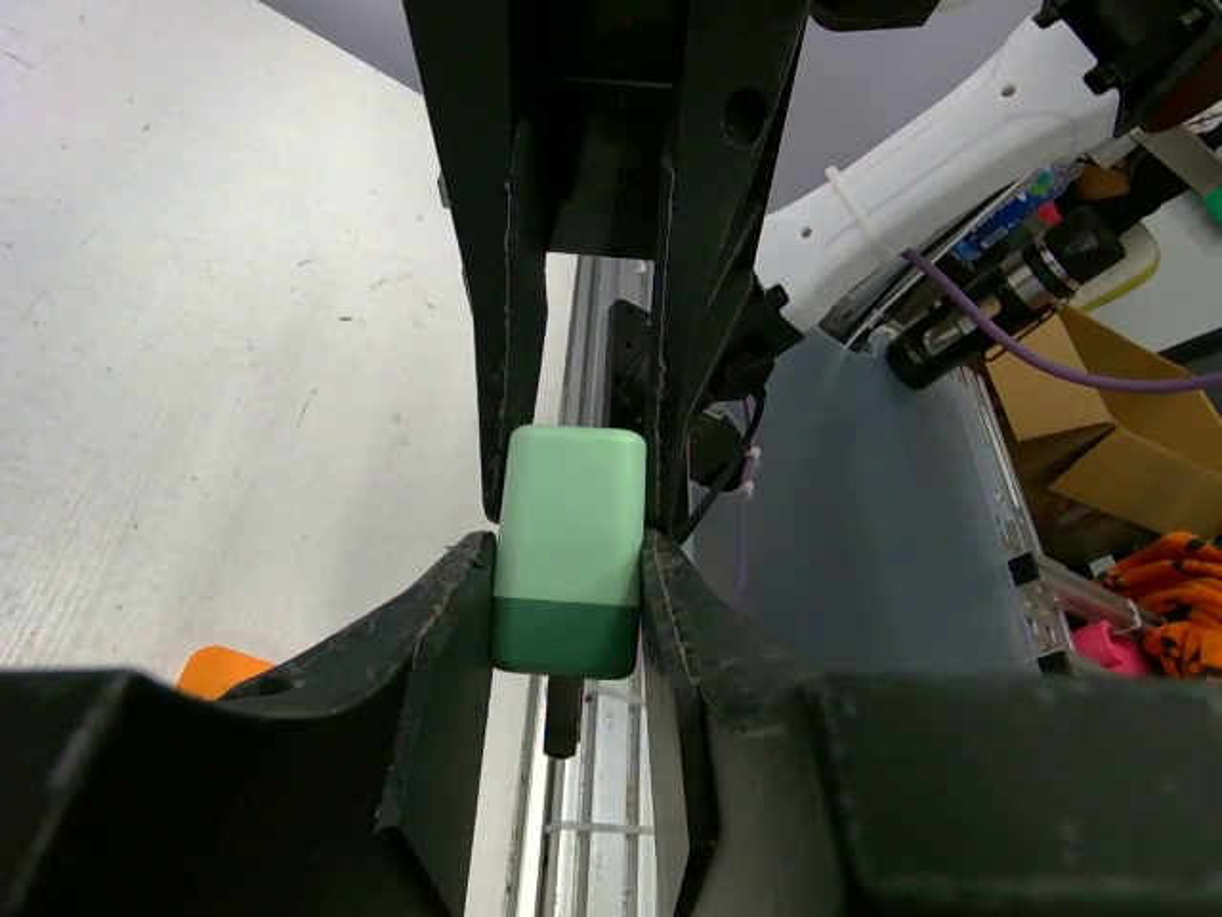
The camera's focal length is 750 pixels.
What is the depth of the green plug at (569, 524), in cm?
13.4
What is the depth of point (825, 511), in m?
0.644
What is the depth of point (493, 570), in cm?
13.4
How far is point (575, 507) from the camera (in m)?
0.134
